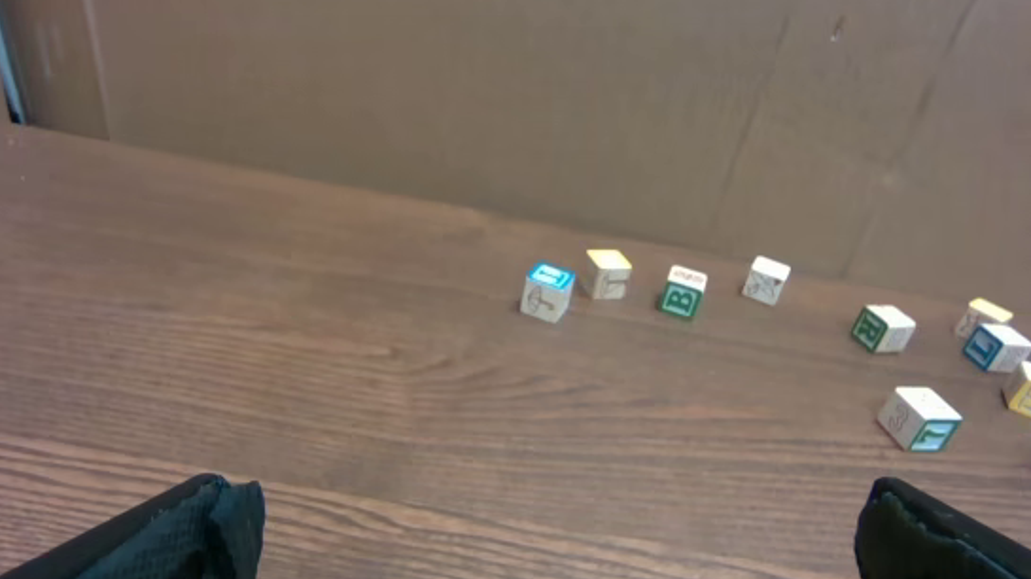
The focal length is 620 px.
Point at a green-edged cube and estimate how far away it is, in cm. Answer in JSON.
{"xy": [687, 280], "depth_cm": 49.5}
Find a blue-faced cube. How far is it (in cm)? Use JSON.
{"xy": [918, 417], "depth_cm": 39.3}
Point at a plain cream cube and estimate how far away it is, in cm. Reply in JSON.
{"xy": [770, 273], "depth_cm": 54.2}
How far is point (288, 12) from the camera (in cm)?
57.5
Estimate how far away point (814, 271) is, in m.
0.640
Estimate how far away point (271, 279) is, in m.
0.451
